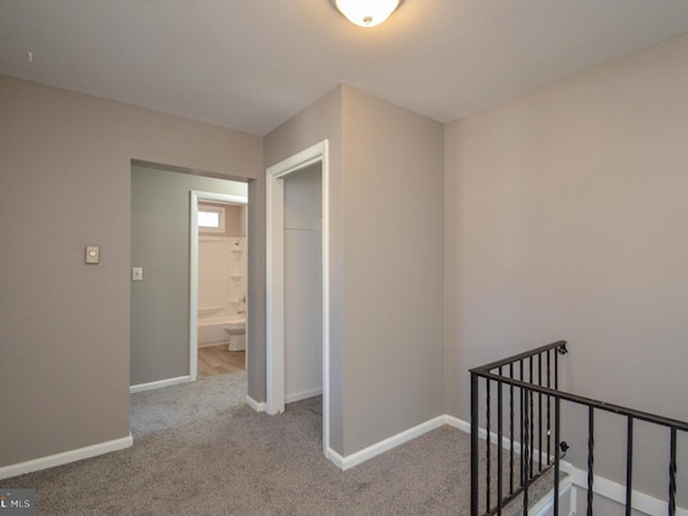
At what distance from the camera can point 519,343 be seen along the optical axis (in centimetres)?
236

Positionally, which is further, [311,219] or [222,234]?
[222,234]

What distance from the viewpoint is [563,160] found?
2.14 m

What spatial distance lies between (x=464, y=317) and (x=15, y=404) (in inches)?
114

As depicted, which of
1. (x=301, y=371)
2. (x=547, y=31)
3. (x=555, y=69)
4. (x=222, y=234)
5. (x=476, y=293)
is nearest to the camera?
(x=547, y=31)

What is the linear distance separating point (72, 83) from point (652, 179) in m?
3.29

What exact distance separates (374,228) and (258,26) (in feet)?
4.14

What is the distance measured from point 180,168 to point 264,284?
43.4 inches

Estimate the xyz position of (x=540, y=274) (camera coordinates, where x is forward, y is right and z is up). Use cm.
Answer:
(225, 124, -10)

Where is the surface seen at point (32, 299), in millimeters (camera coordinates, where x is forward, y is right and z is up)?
(2087, -1849, -249)

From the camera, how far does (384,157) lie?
2.38 meters

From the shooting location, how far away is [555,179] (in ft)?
7.13

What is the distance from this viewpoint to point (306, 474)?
2.07 m

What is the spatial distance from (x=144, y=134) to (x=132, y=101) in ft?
0.70

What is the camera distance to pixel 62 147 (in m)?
2.19

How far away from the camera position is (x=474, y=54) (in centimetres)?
190

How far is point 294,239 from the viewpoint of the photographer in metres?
3.18

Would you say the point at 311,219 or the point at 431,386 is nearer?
the point at 431,386

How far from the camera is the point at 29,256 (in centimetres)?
208

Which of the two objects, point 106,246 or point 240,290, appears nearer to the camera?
point 106,246

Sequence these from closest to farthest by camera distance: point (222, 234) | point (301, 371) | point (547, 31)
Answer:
point (547, 31), point (301, 371), point (222, 234)

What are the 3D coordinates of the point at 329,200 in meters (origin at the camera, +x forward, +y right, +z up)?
(2.26, -0.09, 0.37)

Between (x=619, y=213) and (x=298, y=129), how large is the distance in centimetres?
204
